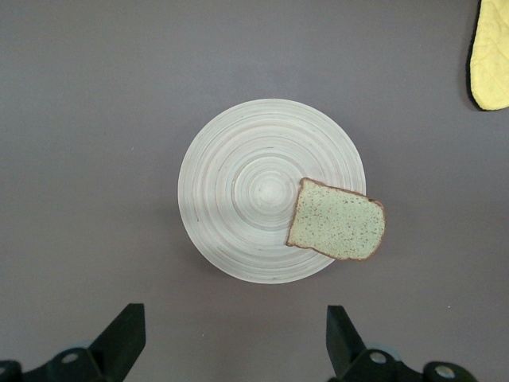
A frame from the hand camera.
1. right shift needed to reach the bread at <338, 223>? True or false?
True.
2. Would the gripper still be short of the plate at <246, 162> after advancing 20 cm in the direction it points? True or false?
True.
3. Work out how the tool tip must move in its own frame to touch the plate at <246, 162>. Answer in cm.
Left by 0.7 cm, up by 8.4 cm, forward by 35.6 cm.
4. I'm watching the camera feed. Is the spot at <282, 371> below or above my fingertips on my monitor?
Below.
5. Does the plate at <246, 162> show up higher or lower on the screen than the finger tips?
Higher.
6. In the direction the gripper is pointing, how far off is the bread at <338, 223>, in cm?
32.0 cm.
